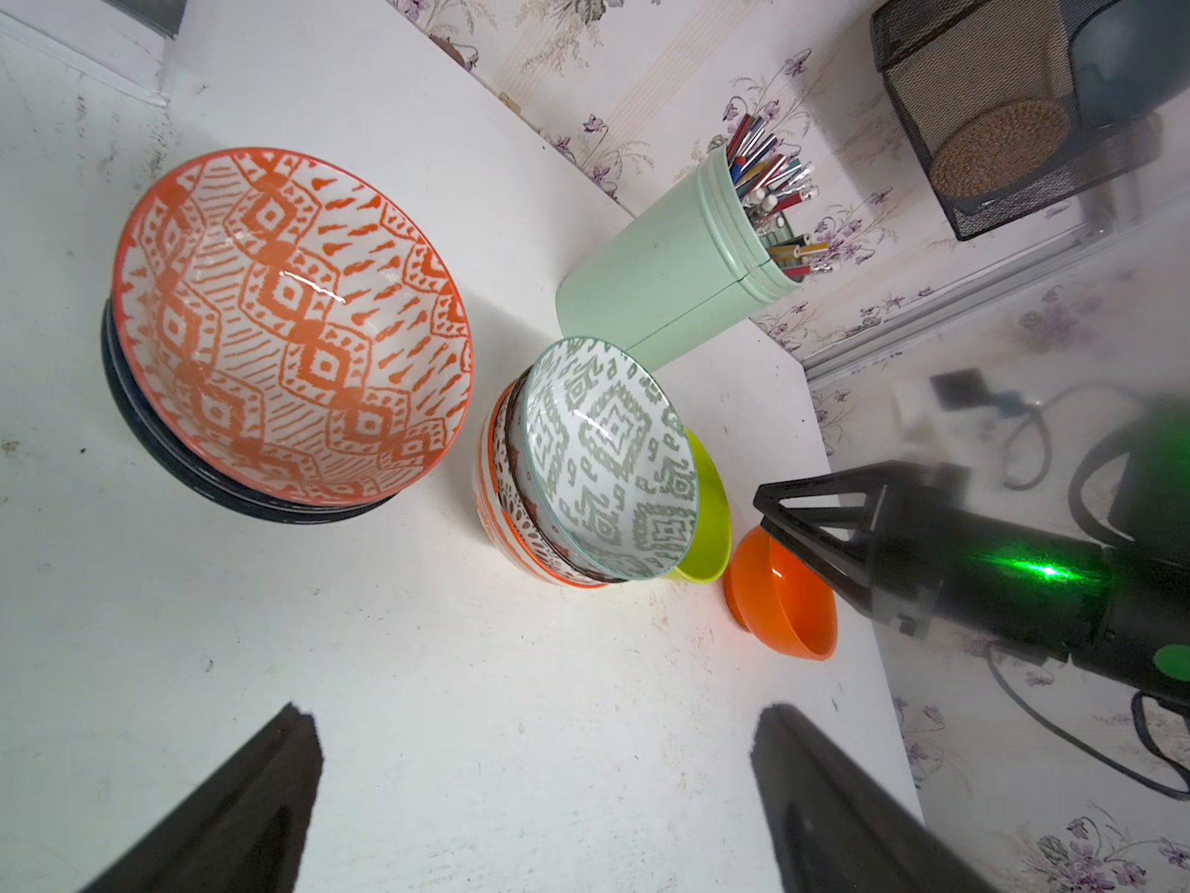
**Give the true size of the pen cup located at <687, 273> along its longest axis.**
15.3 centimetres

